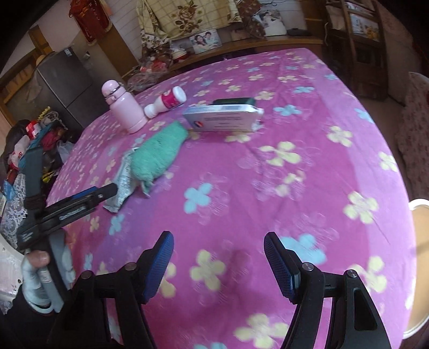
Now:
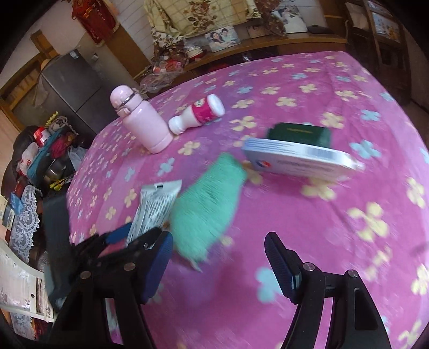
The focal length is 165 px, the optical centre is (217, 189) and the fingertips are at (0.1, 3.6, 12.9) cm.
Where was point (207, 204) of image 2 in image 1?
[155, 146]
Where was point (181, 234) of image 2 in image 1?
[135, 161]
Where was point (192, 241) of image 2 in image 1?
[142, 165]
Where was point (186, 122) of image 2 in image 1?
[157, 108]
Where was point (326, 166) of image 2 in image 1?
[235, 114]
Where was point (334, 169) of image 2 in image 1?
[241, 116]
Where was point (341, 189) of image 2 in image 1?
[256, 135]
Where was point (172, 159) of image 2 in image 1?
[144, 135]
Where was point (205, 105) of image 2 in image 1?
[171, 94]
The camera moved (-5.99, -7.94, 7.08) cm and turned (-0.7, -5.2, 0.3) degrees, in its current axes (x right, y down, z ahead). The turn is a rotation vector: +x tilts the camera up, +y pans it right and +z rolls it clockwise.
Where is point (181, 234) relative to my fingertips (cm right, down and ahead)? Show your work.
Match in image 1: (135, 161)
Lens distortion: large, but it has little effect on this depth
Corrected for the turn = (135, 161) rotated by (0.7, 5.2, -0.3) degrees = (153, 160)
Parallax in y = 160 - 234 = -74 px
Pixels from centre = 160 - 189 = -29 px
Depth = (focal length * move down - pixels from centre * move ahead) / parallax = (165 * (-7.94) - (-29) * 7.08) / (-74) = (-1310.1 - (-205.32)) / (-74) = -1104.78 / (-74) = 14.9 cm
Right of the camera = (x - centre x) * depth / focal length = (181 - 217) * 14.9 / 165 = -3.3 cm
Down from the camera = (y - centre y) * depth / focal length = (234 - 189) * 14.9 / 165 = 4.1 cm
Offset = (right, down, depth) - fingertips = (-3.3, 4.1, 14.9) - (0.1, 3.6, 12.9) = (-3.4, 0.5, 2.0) cm
Between the fingers? no
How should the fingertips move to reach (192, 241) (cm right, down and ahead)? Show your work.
Match in image 1: (142, 165)
Lens distortion: small
Corrected for the turn = (142, 165) rotated by (0.7, 5.2, -0.3) degrees = (159, 164)
Parallax in y = 164 - 241 = -77 px
Pixels from centre = 164 - 189 = -25 px
Depth = (focal length * move down - pixels from centre * move ahead) / parallax = (165 * (-7.94) - (-25) * 7.08) / (-77) = (-1310.1 - (-177)) / (-77) = -1133.1 / (-77) = 14.7 cm
Right of the camera ~ -2.3 cm
Down from the camera ~ 4.8 cm
Offset = (right, down, depth) - fingertips = (-2.3, 4.8, 14.7) - (0.1, 3.6, 12.9) = (-2.4, 1.2, 1.8) cm
Between the fingers? maybe
